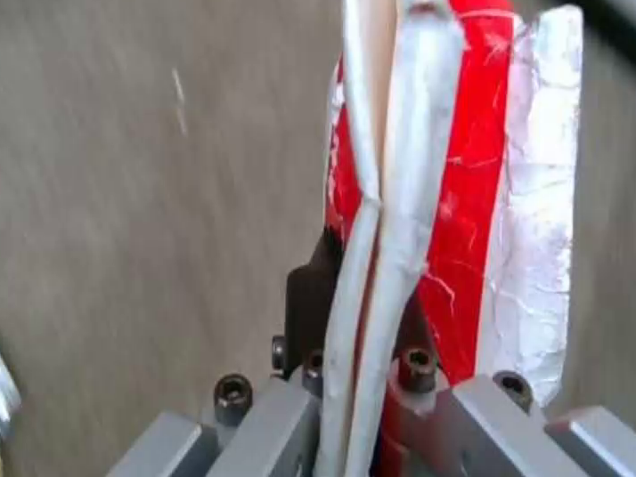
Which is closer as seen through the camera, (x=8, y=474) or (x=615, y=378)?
(x=8, y=474)

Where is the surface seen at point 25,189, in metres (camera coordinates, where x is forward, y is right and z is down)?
(0.339, -0.236, -0.030)

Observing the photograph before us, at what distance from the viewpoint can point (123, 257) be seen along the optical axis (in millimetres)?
342

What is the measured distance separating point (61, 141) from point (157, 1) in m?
0.16

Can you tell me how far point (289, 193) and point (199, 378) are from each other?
0.16 metres

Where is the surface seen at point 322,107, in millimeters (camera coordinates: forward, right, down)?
(465, 4, -104)

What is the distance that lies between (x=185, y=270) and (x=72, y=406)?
111mm

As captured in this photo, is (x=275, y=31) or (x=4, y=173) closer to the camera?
(x=4, y=173)

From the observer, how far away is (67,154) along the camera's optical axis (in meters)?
0.36

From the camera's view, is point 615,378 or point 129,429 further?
point 615,378

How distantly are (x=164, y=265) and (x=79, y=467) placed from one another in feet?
0.41

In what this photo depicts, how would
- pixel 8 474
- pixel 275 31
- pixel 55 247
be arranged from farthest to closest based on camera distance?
pixel 275 31 > pixel 55 247 > pixel 8 474

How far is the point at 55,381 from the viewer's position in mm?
294

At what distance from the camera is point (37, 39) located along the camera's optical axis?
0.40m

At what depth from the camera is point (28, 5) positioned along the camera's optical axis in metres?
0.41

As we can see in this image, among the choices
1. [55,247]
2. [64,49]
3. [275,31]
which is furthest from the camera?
[275,31]

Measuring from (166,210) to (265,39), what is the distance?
0.646 feet

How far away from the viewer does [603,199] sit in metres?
0.54

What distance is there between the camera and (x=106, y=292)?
0.33 m

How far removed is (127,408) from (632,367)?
486 mm

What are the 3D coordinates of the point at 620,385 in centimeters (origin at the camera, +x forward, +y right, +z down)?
(44.0, 30.3, 11.1)

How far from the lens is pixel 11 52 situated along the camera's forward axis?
382 mm

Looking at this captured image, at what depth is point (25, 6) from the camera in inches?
15.95
